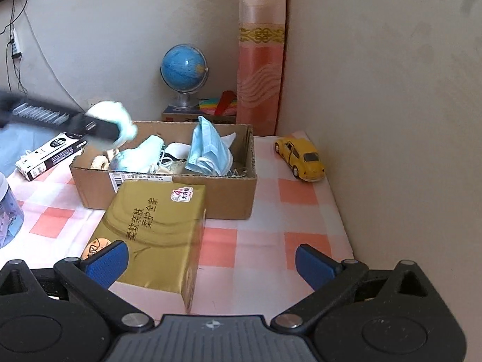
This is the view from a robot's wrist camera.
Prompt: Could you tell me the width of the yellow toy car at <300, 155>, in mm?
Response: about 51 millimetres

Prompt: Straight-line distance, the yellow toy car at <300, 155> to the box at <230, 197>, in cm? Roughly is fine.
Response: about 16 centimetres

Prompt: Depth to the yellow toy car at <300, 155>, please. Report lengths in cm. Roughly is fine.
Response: about 38 centimetres

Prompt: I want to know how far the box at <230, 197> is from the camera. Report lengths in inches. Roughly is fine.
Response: about 12 inches

